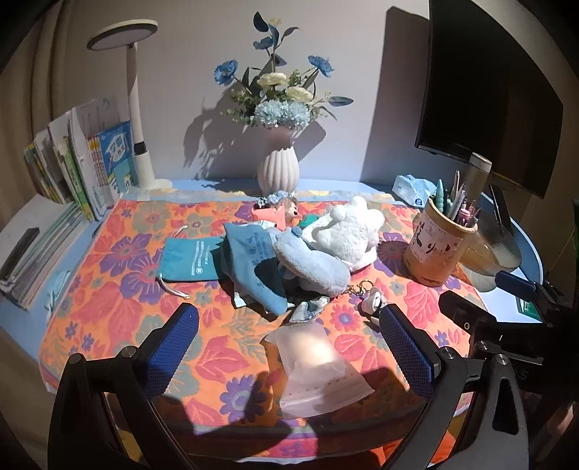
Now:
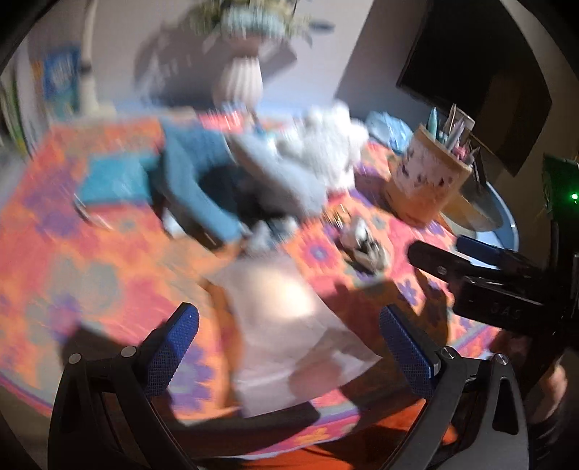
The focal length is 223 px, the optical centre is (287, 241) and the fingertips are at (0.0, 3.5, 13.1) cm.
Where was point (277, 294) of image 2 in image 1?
[310, 348]
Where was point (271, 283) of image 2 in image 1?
[306, 341]
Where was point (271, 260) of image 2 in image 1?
[307, 326]
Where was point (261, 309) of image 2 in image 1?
[299, 357]
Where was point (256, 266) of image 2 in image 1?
[296, 330]
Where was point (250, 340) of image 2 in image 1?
[291, 377]
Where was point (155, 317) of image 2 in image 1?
[226, 362]
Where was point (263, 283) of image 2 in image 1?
[301, 341]
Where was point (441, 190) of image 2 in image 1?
[448, 254]
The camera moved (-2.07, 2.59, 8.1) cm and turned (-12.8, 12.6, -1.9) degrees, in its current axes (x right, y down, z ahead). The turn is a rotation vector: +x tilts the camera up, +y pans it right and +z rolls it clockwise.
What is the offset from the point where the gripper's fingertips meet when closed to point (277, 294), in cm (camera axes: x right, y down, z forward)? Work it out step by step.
In image 1: (310, 348)
Lens distortion: too large to triangulate
Depth ≈ 13.5 cm
Right of the camera = (x − centre x) × depth / focal length = (277 − 287) × 13.5 / 223 = -0.6 cm
Down from the camera = (y − centre y) × depth / focal length = (294 − 241) × 13.5 / 223 = 3.2 cm
From the fingertips = (right, down, depth) − fingertips = (-0.6, 3.2, 13.5) − (0.0, 3.5, 13.1) = (-0.6, -0.3, 0.4) cm
Between the fingers? yes
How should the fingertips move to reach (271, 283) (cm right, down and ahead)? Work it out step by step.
In image 1: (306, 341)
Lens distortion: too large to triangulate
Depth ≈ 13.9 cm
Right of the camera = (x − centre x) × depth / focal length = (271 − 287) × 13.9 / 223 = -1.0 cm
Down from the camera = (y − centre y) × depth / focal length = (283 − 241) × 13.9 / 223 = 2.6 cm
From the fingertips = (right, down, depth) − fingertips = (-1.0, 2.6, 13.9) − (0.0, 3.5, 13.1) = (-1.0, -0.9, 0.8) cm
Between the fingers? maybe
